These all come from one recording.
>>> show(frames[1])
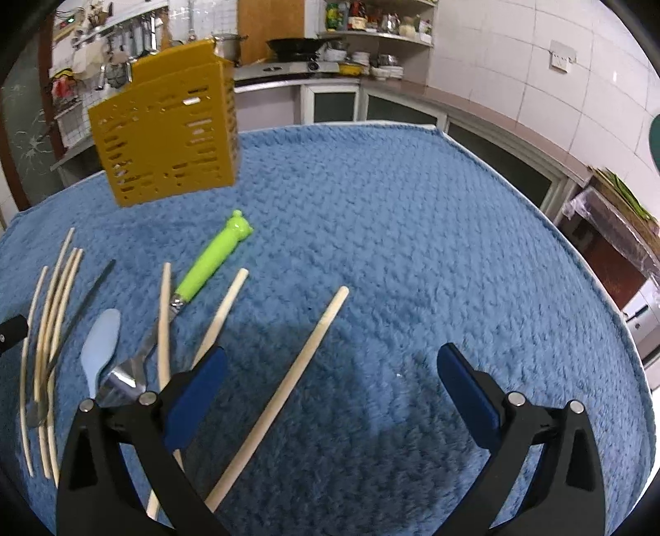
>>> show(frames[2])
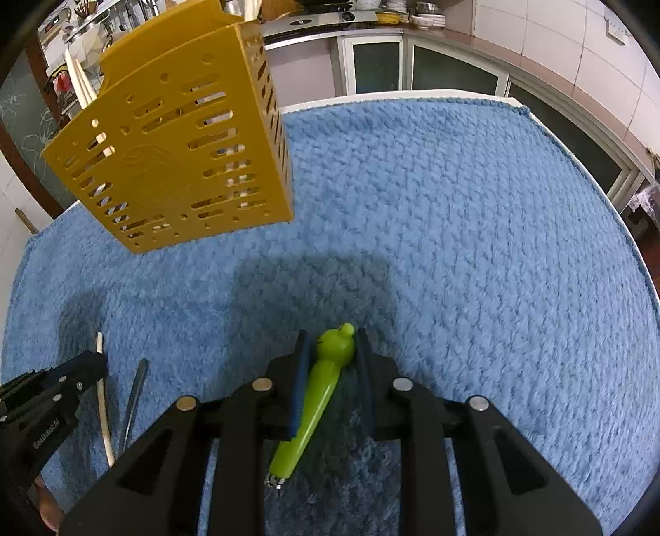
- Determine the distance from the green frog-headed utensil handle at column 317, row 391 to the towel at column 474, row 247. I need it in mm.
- 127 mm
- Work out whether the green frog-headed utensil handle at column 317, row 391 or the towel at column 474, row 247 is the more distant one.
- the towel
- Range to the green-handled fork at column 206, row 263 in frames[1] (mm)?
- 152 mm
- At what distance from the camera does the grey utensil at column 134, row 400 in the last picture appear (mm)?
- 113 mm
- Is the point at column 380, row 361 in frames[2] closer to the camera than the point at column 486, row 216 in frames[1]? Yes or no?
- yes
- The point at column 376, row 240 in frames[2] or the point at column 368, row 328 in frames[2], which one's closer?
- the point at column 368, row 328 in frames[2]
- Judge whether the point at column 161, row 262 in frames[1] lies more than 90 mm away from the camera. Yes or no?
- yes
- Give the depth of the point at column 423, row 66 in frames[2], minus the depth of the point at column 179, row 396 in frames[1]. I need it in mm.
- 713 mm
